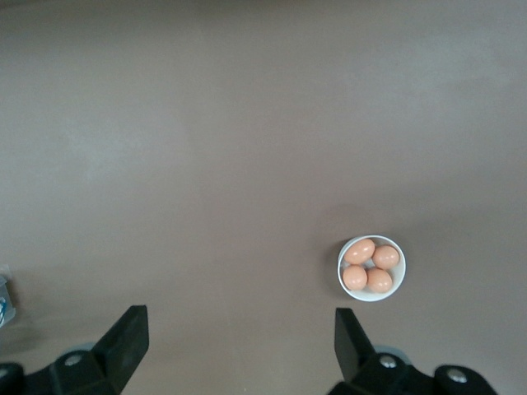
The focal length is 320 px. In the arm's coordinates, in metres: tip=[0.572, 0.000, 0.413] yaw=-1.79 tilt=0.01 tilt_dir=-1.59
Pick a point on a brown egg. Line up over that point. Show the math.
Brown egg: at (380, 280)
Spot straight below the gripper: (255, 205)
Gap right in the image ≈ 0.212 m
Gap up in the image ≈ -0.123 m
Image right, in the arm's axes = (cos(yaw), sin(yaw)) = (cos(-1.79), sin(-1.79)) = (-0.217, -0.976)
Image up, in the arm's axes = (-sin(yaw), cos(yaw)) = (0.976, -0.217)
Move = gap right × image right + gap up × image up = 0.212 × (-0.217, -0.976) + (-0.123) × (0.976, -0.217) = (-0.166, -0.180) m
New position = tip + move = (0.572, 0.000) + (-0.166, -0.180) = (0.406, -0.180) m
Distance to move = √((-0.166)² + (-0.180)²) = 0.245 m
Lined up before the move (within 0.02 m)? 0.245 ≥ 0.02, so no
